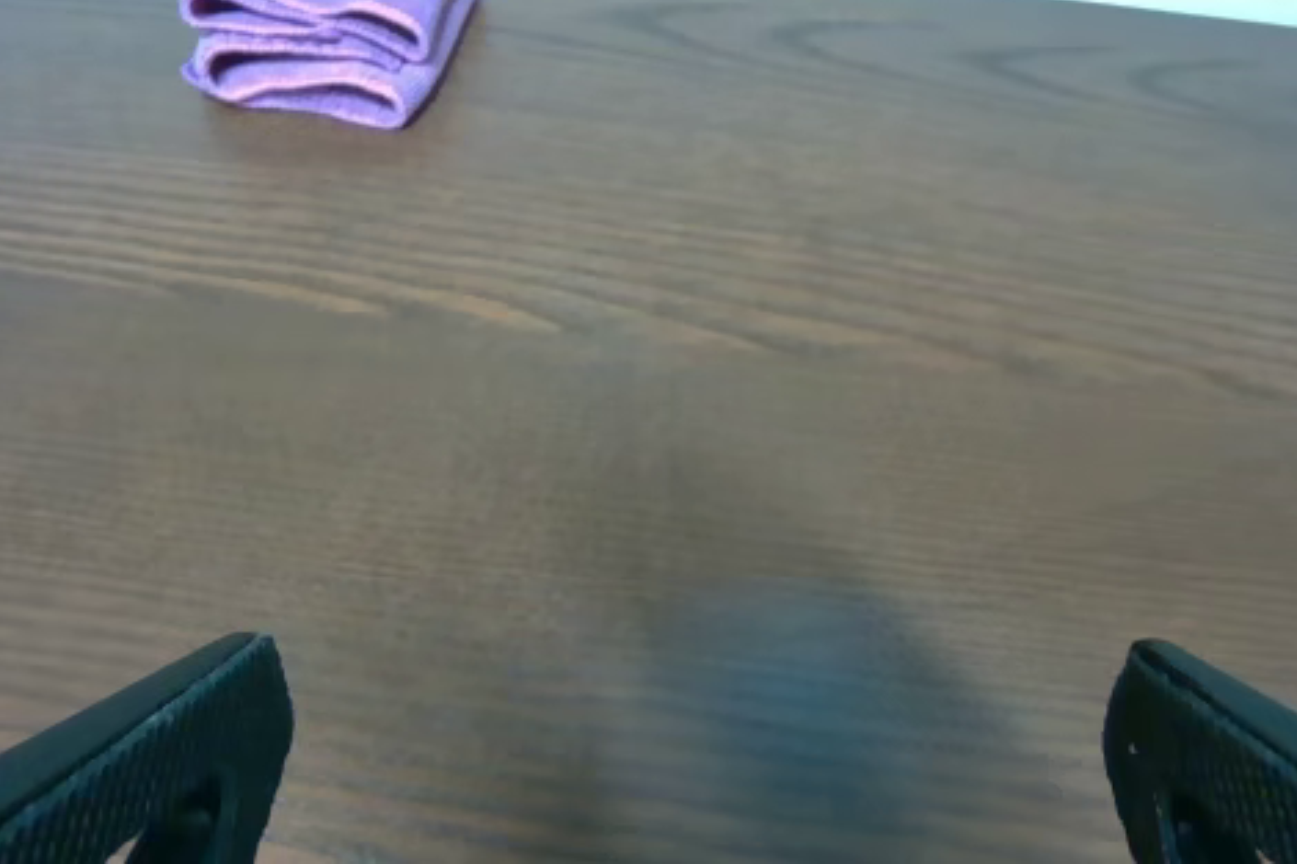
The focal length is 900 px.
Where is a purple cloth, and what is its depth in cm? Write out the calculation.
Position in the image: (332, 17)
Opposite edges: (180, 1), (459, 34)
Apparent size = √((459 - 180)² + (34 - 1)²) = 281 px
Actual size ≈ 11.8 cm
Distance from the camera = focal length · actual size / apparent size = 900 · 11.8 / 281 = 37.8 cm
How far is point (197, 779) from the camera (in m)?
0.08
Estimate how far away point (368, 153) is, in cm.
38.2
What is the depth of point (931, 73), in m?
0.48
